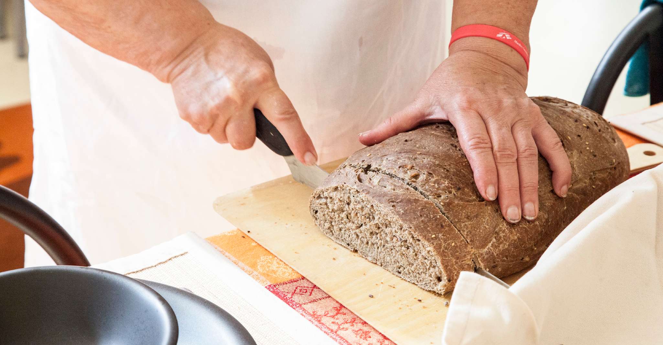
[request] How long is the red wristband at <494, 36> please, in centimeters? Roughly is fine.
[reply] Approximately 7 cm.
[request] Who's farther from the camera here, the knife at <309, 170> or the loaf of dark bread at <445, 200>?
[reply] The knife.
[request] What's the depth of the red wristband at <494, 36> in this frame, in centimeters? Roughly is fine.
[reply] Approximately 73 cm.
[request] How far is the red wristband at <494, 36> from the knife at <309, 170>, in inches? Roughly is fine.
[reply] Approximately 8 in.
